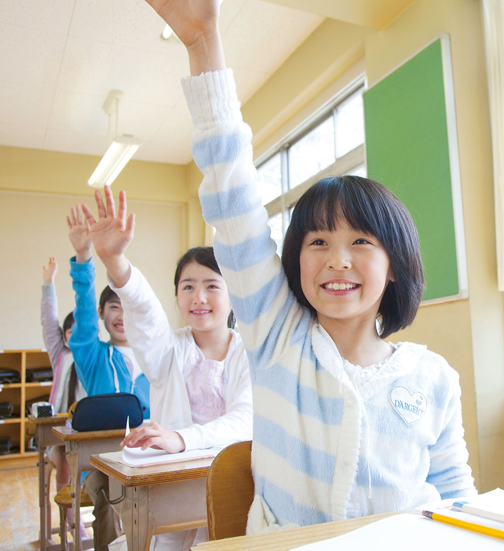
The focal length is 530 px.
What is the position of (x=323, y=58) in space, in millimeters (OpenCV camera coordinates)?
(554, -1684, 4105)

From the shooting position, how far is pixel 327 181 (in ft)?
3.19

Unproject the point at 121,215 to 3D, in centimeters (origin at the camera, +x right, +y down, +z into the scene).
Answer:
(-37, -17, 151)

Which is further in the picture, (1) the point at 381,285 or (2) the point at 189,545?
(2) the point at 189,545

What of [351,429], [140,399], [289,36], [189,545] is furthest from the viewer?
[289,36]

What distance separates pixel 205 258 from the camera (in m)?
1.74

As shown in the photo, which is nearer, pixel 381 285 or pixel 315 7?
pixel 381 285

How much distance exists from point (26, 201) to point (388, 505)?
20.9 feet

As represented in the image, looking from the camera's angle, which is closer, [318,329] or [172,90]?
[318,329]

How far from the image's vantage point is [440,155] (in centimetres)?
274

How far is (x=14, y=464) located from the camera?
543 cm

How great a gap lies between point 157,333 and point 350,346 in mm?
772

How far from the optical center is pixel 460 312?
2627mm

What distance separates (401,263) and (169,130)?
5.31 meters

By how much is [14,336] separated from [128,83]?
3148 millimetres

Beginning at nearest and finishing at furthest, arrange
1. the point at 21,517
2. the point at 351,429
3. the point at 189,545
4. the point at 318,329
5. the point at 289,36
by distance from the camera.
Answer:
the point at 351,429 < the point at 318,329 < the point at 189,545 < the point at 21,517 < the point at 289,36

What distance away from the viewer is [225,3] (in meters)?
3.82

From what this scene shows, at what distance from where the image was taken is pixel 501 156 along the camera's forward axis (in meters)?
2.56

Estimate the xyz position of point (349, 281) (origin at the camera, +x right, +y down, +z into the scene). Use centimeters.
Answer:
(16, 1, 89)

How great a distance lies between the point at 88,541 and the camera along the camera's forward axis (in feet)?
9.40

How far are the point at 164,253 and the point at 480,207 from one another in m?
4.85

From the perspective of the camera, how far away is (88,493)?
2.02 m

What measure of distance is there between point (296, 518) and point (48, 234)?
6201mm
